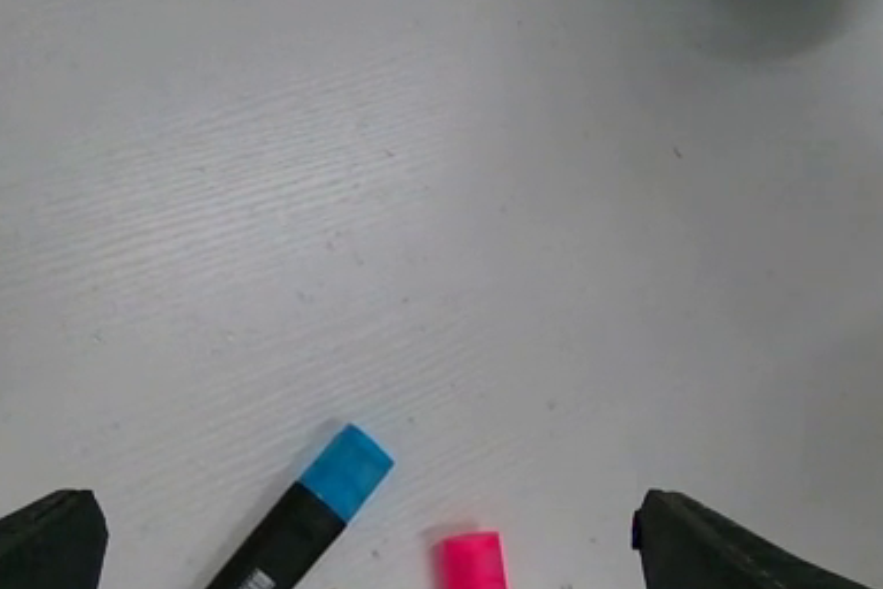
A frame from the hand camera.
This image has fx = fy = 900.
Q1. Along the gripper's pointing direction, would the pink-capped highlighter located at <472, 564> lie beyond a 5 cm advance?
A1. yes

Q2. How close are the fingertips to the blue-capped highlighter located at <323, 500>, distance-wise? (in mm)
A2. 202

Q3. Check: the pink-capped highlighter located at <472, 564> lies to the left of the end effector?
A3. no

